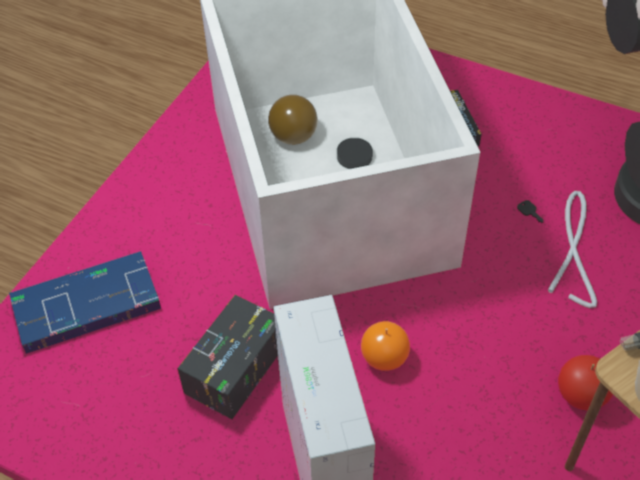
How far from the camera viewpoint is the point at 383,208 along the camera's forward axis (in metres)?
1.130

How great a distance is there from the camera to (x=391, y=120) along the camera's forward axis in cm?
141.6

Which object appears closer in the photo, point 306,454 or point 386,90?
point 306,454

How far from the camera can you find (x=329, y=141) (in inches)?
55.58

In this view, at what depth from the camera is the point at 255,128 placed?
1431mm

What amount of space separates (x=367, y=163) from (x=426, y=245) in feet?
0.698

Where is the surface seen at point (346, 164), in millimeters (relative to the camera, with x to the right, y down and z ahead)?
(38, -108, 1370)

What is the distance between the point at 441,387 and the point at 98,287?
1.490 feet

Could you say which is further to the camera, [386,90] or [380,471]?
[386,90]

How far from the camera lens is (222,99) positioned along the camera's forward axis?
4.195ft

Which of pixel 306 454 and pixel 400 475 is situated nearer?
pixel 306 454

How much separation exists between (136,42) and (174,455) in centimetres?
192.5

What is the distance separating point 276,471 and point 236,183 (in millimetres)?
435

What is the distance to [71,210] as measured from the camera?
2.403m

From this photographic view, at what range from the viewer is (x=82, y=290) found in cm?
122.7

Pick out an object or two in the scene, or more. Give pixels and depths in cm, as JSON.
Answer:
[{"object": "ball", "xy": [292, 119], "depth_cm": 135.4}, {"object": "box", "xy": [83, 301], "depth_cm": 121.6}]

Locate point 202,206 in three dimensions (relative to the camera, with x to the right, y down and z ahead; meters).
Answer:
(-0.165, -0.047, 1.341)

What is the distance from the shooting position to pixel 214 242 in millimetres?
1300
